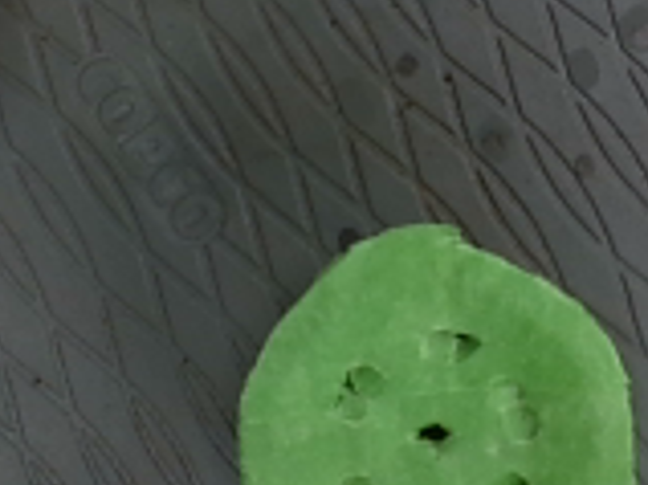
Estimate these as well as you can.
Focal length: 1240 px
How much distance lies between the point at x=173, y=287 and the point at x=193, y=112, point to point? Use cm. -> 2.9 cm
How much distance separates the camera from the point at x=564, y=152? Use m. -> 0.203 m
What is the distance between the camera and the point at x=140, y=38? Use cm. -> 20.9 cm
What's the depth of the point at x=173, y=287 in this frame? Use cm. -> 20.9 cm
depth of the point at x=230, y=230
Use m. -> 0.208 m
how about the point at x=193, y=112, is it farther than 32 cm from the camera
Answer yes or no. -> No
